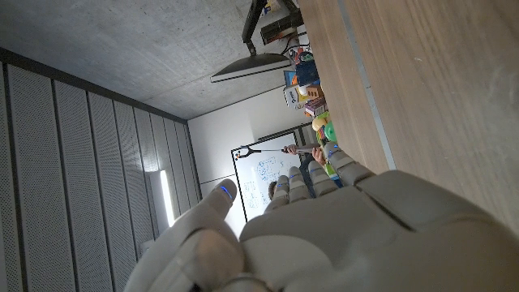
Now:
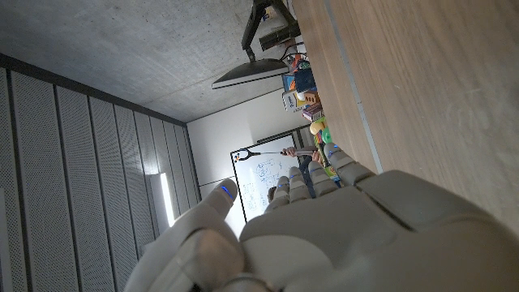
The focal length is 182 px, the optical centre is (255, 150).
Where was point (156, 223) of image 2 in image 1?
[155, 223]
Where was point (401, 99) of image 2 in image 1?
[423, 74]
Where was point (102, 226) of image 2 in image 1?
[101, 223]
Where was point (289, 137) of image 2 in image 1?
[291, 135]
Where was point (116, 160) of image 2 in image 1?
[115, 156]
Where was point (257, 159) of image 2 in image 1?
[258, 157]
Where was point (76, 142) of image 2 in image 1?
[74, 138]
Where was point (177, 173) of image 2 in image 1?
[177, 171]
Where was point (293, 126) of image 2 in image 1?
[295, 123]
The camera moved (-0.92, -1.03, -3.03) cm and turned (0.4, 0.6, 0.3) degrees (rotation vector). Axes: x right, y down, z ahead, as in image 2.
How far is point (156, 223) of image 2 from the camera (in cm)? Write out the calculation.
Same point in image 1: (155, 223)
Lens distortion: small, but non-square pixels can throw off triangulation
Estimated depth ~ 190.4 cm
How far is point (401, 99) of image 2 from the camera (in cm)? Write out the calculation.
Same point in image 1: (423, 74)
Lens distortion: small, but non-square pixels can throw off triangulation
Estimated depth ~ 18.6 cm
